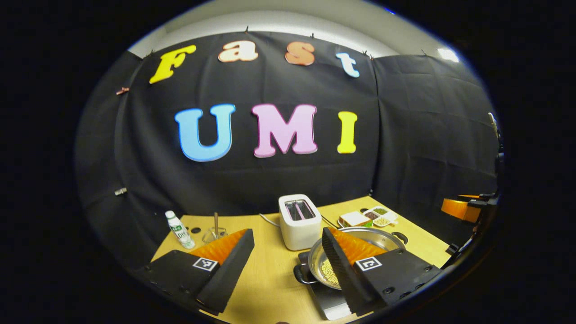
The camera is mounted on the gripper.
Looking through the camera, the small bottle located at (181, 230) is about 38 cm away.
Looking through the camera, the white toaster located at (298, 220) is about 43 cm away.
Looking through the camera, the point at (176, 192) is about 64 cm away.
Looking through the camera, the point at (229, 204) is about 75 cm away.
Looking through the camera, the point at (190, 216) is about 64 cm away.
Looking through the camera, the point at (336, 78) is about 78 cm away.
